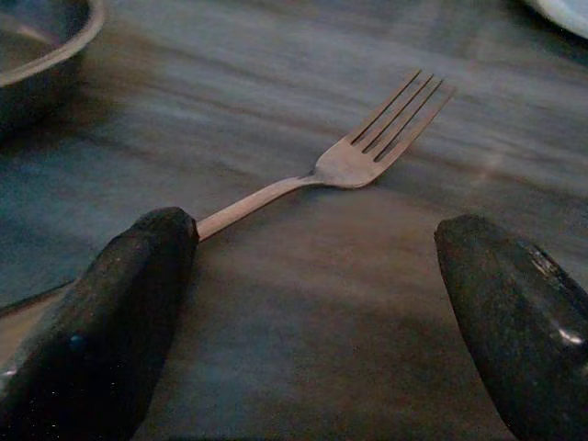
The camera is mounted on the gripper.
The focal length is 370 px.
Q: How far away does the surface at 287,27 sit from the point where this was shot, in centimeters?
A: ~21 cm
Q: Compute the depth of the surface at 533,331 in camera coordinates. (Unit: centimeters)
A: ~6 cm
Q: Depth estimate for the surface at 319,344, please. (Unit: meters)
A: ~0.10 m
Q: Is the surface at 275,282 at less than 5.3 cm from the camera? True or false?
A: false
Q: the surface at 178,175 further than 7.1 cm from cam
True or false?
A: true
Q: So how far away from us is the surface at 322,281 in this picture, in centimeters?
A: ~10 cm
